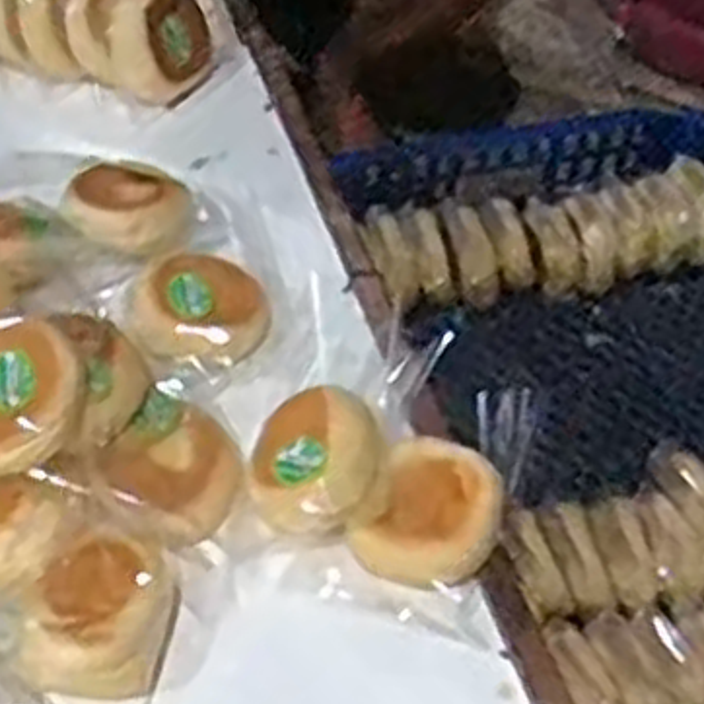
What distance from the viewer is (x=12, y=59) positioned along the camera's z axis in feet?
3.324

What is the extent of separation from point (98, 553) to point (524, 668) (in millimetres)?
238

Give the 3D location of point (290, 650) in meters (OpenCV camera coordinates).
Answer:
(-0.034, 0.166, 0.714)

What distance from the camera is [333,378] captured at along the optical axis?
81.9 cm

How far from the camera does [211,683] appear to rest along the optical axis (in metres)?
0.697

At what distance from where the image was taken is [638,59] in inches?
62.51

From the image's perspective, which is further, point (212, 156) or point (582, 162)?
point (582, 162)

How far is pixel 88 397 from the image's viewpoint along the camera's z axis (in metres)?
0.732

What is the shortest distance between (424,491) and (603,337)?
52.3 cm

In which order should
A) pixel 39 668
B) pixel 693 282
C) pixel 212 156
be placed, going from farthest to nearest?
1. pixel 693 282
2. pixel 212 156
3. pixel 39 668

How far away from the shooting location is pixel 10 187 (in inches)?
32.53

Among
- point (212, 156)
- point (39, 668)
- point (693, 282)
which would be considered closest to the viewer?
point (39, 668)

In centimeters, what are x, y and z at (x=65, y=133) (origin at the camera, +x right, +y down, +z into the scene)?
(-21.7, -16.5, 96.6)

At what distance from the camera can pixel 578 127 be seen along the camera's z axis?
1.264m

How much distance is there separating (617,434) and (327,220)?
30.2cm

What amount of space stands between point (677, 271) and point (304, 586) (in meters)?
0.651

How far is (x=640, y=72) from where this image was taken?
5.189 ft

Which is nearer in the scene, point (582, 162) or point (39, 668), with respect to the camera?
point (39, 668)

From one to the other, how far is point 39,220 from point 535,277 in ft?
1.800

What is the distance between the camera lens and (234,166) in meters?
0.981

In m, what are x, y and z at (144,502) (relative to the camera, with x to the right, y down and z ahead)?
(-0.118, 0.086, 0.727)

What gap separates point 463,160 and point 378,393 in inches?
19.10
